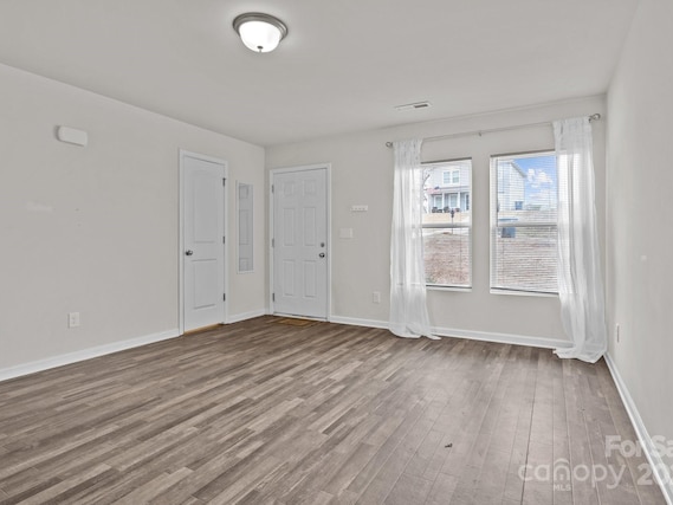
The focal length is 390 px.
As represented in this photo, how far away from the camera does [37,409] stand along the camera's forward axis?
2.82 m

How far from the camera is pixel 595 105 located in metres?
3.99

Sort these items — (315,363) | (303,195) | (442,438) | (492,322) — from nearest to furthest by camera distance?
(442,438), (315,363), (492,322), (303,195)

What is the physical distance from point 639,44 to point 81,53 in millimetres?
4014

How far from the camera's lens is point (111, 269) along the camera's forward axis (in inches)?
168

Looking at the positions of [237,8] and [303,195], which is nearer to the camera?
[237,8]

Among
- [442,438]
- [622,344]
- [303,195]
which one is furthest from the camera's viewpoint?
[303,195]

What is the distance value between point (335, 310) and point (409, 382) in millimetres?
2509

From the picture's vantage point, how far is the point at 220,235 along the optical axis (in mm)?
5547

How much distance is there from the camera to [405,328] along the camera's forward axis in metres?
4.87

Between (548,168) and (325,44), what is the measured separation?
2786mm

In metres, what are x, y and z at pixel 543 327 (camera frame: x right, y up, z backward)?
(2.28, -0.82, -4.27)

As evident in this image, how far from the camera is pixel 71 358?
389 cm

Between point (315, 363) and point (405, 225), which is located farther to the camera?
point (405, 225)

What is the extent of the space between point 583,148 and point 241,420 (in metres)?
4.05

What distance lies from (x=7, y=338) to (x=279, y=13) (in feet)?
11.4

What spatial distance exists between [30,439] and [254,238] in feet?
13.1

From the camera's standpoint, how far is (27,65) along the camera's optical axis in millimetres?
3444

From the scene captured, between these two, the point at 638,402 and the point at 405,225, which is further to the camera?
the point at 405,225

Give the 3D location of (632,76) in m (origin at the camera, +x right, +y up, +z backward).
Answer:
(2.03, 1.21, -2.65)

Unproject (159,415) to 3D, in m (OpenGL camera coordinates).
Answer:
(-1.19, -1.10, -2.70)

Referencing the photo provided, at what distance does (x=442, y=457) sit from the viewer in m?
2.12

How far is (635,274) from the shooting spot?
2.60 meters
